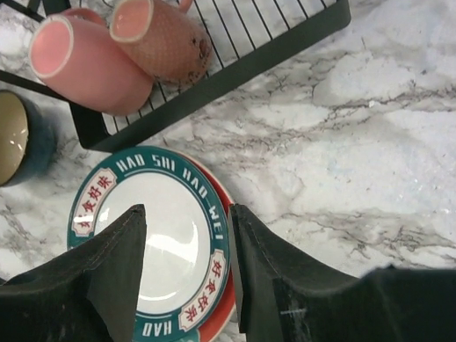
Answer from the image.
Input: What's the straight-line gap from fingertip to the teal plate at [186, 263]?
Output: 0.213 m in a straight line.
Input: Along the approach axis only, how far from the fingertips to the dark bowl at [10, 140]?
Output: Still 0.254 m.
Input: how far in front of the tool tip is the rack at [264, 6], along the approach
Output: About 0.271 m.
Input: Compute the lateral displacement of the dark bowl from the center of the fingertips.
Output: Roughly 0.258 m to the left for the dark bowl.
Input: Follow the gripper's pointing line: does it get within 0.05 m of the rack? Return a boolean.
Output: false
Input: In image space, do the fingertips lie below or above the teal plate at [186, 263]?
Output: The fingertips appear above the teal plate at [186, 263] in the image.
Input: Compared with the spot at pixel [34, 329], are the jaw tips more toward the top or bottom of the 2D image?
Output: The jaw tips are closer to the top edge than the spot at pixel [34, 329].
